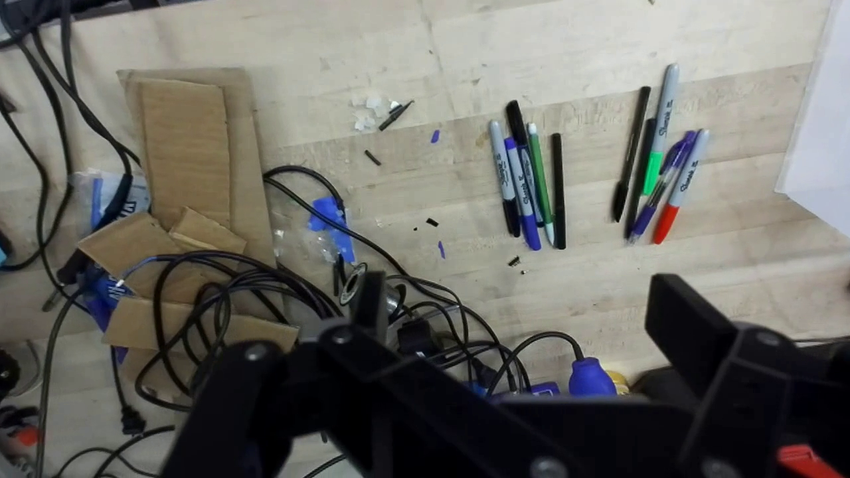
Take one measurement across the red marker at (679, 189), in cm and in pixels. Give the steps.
Physical size: about 13.2 cm
Edge pixels: (655, 243), (707, 130)
Size in the image = sqrt((707 - 655)^2 + (243 - 130)^2) = 124 px
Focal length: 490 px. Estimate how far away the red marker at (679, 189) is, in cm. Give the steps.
Depth = focal length * physical size / size in the image = 490 * 13.2 / 124 = 52.2 cm
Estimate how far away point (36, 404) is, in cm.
63.2
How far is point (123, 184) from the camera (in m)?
0.468
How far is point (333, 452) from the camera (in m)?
0.714
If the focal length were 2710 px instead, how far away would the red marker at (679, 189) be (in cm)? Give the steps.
Depth = focal length * physical size / size in the image = 2710 * 13.2 / 124 = 288.5 cm
